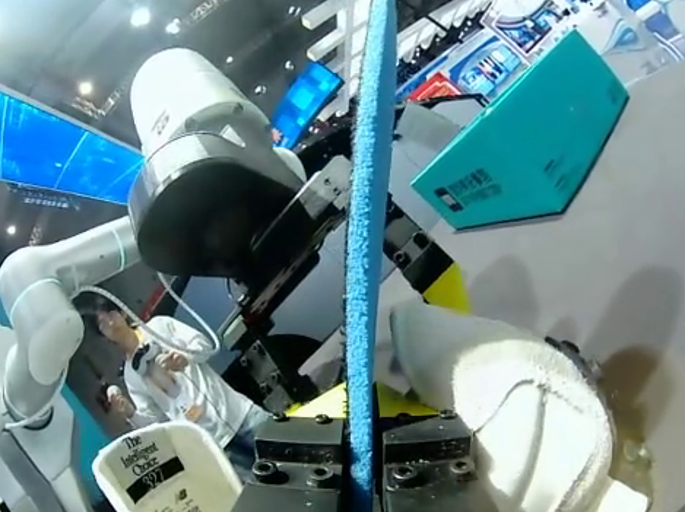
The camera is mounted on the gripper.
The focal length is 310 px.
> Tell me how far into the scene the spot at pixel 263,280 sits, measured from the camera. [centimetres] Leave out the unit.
17.6
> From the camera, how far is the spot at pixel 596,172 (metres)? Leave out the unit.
0.263
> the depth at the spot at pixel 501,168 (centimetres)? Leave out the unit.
32.4
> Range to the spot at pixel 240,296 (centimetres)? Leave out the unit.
17.9
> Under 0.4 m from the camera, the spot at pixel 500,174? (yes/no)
Yes.
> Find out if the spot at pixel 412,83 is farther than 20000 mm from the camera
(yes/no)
No.
